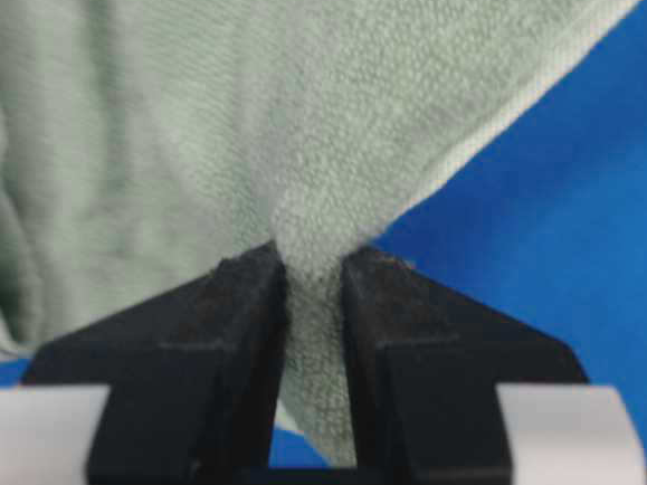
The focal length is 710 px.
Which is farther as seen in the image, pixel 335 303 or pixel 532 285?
pixel 532 285

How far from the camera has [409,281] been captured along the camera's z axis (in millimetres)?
123

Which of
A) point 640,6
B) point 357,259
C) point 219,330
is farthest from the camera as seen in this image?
point 640,6

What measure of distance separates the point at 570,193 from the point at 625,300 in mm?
45

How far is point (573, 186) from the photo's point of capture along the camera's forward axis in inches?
9.07

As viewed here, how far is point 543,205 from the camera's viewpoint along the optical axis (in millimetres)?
235

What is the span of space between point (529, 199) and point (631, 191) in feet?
0.104

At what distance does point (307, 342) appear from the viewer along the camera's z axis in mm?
142

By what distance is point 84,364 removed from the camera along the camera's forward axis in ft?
0.282

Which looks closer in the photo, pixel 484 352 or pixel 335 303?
pixel 484 352

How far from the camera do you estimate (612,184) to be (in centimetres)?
22.8

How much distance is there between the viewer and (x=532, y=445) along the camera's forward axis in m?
0.072

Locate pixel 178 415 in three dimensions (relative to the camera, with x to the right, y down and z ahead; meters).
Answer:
(-0.015, 0.018, 0.075)

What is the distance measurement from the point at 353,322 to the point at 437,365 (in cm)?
3.6

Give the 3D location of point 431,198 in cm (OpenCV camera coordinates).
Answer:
(3.7, -1.5, 24.1)

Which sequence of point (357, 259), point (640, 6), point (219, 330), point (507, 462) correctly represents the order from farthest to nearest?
point (640, 6), point (357, 259), point (219, 330), point (507, 462)

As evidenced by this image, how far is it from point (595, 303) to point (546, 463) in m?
0.192

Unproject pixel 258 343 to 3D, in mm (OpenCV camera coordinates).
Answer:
(-10, 16, 113)

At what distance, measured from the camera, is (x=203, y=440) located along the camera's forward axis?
7.4 centimetres

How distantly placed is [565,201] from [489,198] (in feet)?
0.079

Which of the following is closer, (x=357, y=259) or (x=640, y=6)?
(x=357, y=259)

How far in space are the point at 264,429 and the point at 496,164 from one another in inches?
5.35

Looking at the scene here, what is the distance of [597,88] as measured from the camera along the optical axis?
21.5cm
